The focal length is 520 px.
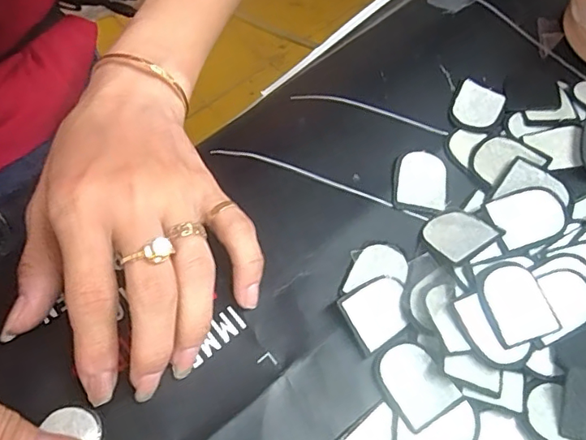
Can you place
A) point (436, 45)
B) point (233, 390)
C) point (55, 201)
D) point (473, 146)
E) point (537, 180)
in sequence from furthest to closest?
point (436, 45), point (473, 146), point (537, 180), point (233, 390), point (55, 201)

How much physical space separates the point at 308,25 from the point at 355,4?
0.416 ft

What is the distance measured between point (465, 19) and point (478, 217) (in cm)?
14.4

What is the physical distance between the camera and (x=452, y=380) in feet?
0.70

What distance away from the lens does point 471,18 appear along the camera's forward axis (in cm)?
31.7

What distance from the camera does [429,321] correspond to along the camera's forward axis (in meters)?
0.22

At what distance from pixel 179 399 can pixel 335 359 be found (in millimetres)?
67

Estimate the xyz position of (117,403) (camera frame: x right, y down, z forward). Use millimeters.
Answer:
(-71, 74, 211)

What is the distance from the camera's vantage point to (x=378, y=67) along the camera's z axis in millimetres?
300

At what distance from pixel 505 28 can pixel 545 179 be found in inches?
4.74

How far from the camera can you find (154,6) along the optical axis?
27.9cm

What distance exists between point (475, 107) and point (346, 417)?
6.84 inches

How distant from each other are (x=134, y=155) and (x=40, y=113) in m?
0.19

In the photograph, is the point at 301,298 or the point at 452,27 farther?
the point at 452,27

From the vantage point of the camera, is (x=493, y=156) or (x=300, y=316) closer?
(x=300, y=316)

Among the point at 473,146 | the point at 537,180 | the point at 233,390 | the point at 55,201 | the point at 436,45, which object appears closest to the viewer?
the point at 55,201

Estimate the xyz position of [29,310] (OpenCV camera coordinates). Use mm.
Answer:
(-107, 37, 212)

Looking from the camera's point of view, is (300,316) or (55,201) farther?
(300,316)

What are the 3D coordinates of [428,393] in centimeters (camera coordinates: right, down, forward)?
(5.6, 7.1, 21.3)

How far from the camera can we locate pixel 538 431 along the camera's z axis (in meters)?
0.21

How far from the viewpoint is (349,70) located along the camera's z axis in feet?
1.00

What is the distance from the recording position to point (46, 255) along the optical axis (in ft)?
0.73

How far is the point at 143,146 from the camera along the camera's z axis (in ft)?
0.73
